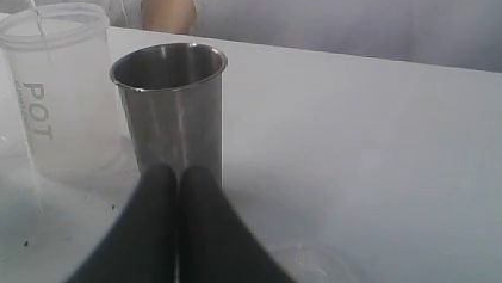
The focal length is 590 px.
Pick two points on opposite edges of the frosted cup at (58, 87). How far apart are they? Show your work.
Real size ~ 16.7 cm
Edge pixels: (49, 5), (69, 178)
Size in pixels = sqrt((69 - 49)**2 + (178 - 5)**2) = 174 px
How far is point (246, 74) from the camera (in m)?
0.73
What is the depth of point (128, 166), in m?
0.55
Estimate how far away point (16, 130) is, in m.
0.64
